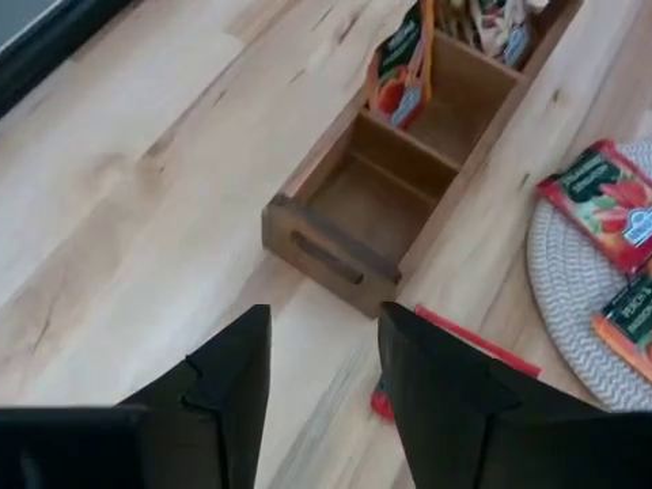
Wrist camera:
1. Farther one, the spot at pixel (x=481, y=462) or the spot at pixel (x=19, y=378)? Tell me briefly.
That would be the spot at pixel (x=19, y=378).
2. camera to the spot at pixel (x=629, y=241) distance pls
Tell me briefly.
I'd estimate 274 millimetres.
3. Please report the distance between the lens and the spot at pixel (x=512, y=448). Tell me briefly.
About 56 millimetres from the camera.
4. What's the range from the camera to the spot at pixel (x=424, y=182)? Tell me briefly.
Roughly 264 millimetres.
